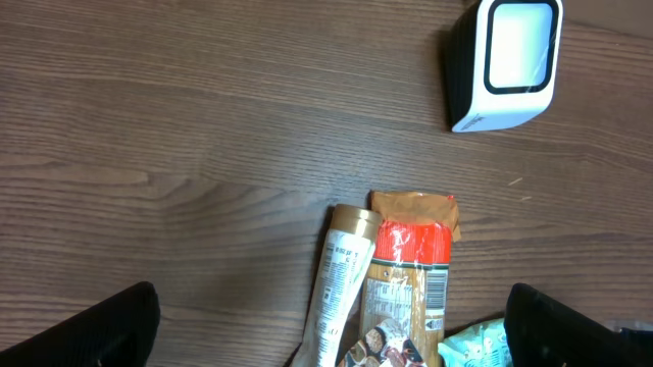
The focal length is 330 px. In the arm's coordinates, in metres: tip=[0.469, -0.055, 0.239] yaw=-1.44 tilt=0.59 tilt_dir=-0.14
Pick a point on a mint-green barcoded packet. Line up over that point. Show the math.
Mint-green barcoded packet: at (476, 348)
Where the gripper would land: (284, 242)
Offset right in the image ≈ 0.199 m
Offset up in the image ≈ -0.108 m
Image right, in the arm's axes = (cos(yaw), sin(yaw)) = (cos(-1.44), sin(-1.44)) = (0.130, -0.991)
Image up, in the arm's axes = (-sin(yaw), cos(yaw)) = (0.991, 0.130)
Move = offset right × image right + offset up × image up = 0.199 × (0.130, -0.991) + (-0.108) × (0.991, 0.130) = (-0.081, -0.211) m
Target = tip + move = (0.469, -0.055) + (-0.081, -0.211) = (0.388, -0.266) m
Length of the move = √((-0.081)² + (-0.211)²) = 0.226 m
Lined up to begin with (within 0.02 m)? 0.226 ≥ 0.02, so no
